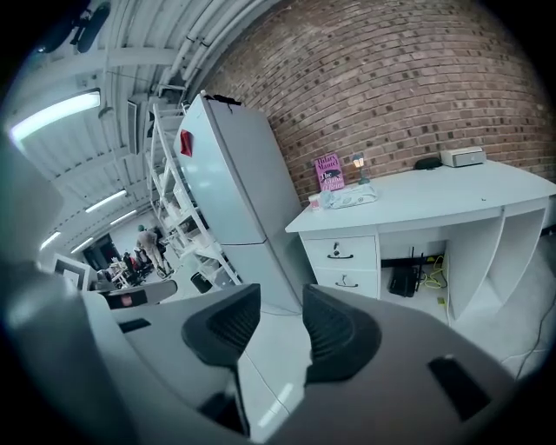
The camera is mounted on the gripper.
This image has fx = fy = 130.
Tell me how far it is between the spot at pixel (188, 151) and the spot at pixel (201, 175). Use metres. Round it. approximately 0.17 metres
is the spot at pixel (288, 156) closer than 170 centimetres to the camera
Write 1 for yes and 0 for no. 1
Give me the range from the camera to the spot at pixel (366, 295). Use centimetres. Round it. approximately 55 centimetres
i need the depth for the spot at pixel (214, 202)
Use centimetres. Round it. approximately 74 centimetres
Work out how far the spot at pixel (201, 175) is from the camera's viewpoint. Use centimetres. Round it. approximately 68 centimetres
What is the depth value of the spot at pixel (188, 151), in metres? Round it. approximately 0.63 metres
